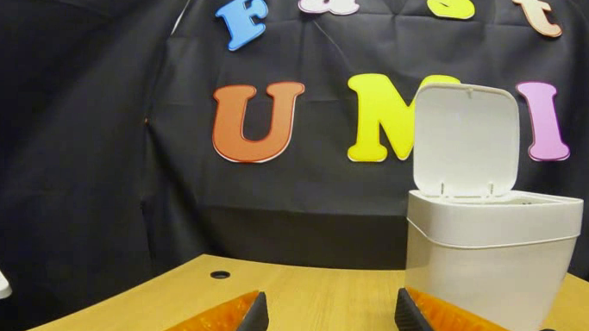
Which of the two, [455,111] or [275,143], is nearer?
[455,111]

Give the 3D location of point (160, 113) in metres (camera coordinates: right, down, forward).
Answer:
(-0.464, -0.206, 0.858)

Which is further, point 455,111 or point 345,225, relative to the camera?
point 345,225

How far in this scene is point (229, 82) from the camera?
0.838 meters

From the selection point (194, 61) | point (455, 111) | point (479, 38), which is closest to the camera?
point (455, 111)

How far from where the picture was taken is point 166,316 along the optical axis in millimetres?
383

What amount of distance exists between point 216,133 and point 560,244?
0.843 m

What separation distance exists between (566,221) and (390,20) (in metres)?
0.849

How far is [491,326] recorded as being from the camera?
0.251 ft

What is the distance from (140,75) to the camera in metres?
0.813

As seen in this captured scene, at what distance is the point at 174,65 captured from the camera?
0.880 metres

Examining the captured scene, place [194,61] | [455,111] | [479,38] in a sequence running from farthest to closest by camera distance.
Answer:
[194,61] → [479,38] → [455,111]

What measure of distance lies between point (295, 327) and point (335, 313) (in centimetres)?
9.4

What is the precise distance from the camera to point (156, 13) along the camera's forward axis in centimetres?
81.9

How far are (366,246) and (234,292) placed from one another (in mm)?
361

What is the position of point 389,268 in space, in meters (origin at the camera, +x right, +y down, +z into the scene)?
(0.248, 0.313, 0.658)

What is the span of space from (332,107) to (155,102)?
614 mm

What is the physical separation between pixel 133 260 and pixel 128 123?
50.2 cm

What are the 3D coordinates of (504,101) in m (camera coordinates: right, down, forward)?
(0.311, -0.118, 0.319)

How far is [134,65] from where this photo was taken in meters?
0.781

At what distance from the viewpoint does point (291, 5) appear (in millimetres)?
838

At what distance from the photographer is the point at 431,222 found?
0.741 ft
